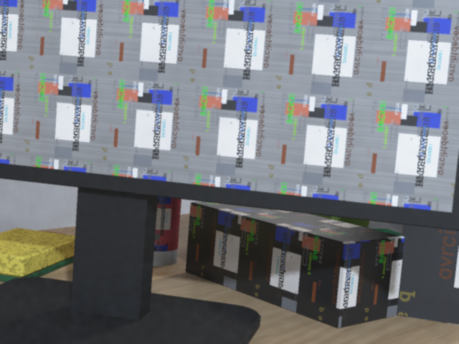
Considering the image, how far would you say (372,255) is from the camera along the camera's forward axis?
66.2cm

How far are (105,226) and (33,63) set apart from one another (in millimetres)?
131

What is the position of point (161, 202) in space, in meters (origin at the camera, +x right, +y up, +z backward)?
(-0.069, -0.031, -0.804)

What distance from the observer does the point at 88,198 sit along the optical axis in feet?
1.95

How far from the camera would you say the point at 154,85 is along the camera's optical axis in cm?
56.4

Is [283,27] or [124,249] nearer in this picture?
[283,27]

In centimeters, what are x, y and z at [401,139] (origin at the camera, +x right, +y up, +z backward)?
(11.4, 2.2, -52.9)

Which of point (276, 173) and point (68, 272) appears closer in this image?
point (276, 173)

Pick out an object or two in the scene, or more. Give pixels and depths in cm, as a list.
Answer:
- sponge (33,253): 71.7 cm

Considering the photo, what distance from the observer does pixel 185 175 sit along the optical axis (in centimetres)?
56.4

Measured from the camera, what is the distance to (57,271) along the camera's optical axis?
755 millimetres

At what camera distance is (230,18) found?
0.55m

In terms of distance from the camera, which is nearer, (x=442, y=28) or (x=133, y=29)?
(x=442, y=28)

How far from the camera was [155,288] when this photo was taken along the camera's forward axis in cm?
72.4

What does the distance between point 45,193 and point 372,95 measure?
3152mm

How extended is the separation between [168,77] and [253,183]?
0.10 m

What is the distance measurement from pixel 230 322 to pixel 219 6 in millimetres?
236

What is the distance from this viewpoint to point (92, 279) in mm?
599
